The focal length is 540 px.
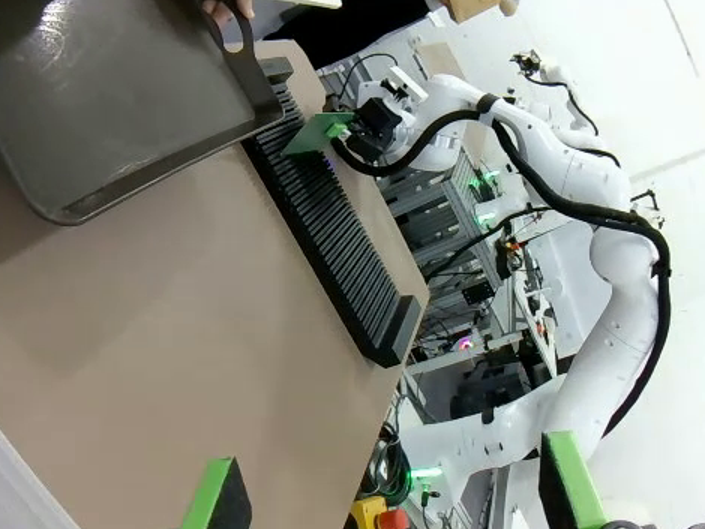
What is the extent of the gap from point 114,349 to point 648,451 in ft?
11.77

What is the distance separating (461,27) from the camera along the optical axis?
3.80 m

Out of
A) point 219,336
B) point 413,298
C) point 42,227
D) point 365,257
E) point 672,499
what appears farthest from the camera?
point 672,499

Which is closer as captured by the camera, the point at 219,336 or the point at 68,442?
the point at 68,442

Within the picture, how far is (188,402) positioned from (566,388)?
672 mm

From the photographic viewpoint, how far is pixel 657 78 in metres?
3.54

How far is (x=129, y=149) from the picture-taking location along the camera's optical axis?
17.97 inches

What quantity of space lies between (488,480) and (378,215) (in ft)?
10.41

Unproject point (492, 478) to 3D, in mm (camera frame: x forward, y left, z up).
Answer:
(3650, -1029, -1540)

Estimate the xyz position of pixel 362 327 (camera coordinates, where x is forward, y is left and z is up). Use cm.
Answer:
(77.7, -1.4, -9.0)

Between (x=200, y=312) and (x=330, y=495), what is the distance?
0.884ft

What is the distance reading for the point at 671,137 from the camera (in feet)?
12.12

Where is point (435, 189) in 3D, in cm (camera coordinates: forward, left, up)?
(273.7, -42.3, 38.4)

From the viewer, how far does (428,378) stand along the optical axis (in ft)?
10.84

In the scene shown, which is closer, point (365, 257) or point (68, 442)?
point (68, 442)

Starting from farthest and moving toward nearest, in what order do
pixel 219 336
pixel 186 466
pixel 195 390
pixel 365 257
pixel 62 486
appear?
pixel 365 257 > pixel 219 336 > pixel 195 390 > pixel 186 466 > pixel 62 486

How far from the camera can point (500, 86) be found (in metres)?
3.93

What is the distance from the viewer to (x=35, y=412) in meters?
0.33

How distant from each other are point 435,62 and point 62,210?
2.45 metres

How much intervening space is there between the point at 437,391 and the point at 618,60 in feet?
9.15

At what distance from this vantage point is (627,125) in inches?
148.53

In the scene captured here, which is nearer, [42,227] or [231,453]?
[42,227]

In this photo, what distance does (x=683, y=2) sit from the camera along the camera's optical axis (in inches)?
126.77
